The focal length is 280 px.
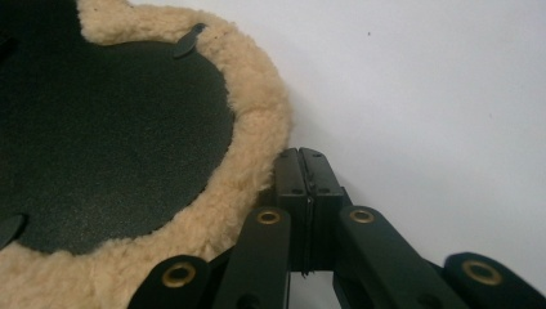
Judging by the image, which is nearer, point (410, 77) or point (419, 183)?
point (419, 183)

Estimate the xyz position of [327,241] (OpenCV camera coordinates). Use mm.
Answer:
(15, 24, 77)

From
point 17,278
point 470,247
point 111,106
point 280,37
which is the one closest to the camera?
point 17,278

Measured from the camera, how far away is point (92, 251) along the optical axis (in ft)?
0.299

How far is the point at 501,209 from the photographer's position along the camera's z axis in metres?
0.113

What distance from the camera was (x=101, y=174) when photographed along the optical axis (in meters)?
0.107

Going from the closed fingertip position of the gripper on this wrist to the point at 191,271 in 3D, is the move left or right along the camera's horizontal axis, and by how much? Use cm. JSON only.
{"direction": "left", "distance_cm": 2.5}

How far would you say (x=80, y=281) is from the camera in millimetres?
84

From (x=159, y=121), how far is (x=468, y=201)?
13.5 cm

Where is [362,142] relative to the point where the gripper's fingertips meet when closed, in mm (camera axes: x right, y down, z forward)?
(33, -12, 17)

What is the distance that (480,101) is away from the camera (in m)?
0.138

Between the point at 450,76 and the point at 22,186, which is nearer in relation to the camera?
the point at 22,186

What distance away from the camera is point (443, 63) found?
150 mm

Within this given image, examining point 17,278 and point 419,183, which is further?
point 419,183

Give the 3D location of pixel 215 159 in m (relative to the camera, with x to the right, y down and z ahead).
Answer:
(-0.022, 0.002, 0.107)

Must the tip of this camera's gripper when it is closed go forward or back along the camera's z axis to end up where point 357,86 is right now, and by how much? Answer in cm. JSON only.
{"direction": "forward", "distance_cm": 3.2}

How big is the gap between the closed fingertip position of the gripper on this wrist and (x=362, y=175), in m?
0.032

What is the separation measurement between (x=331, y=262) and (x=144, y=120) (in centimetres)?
9.7

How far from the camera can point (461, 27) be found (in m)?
0.163

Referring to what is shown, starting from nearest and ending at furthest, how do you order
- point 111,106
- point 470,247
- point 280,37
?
point 470,247 → point 111,106 → point 280,37

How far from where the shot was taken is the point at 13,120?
126mm

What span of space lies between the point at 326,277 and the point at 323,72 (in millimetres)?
102

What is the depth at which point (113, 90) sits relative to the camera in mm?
138

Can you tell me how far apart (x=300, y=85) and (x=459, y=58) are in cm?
8.9

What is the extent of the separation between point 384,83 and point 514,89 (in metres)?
0.065

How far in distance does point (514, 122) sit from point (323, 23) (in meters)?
0.111

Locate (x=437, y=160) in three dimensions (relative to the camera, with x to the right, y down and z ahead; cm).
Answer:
(7.3, 0.3, 12.4)
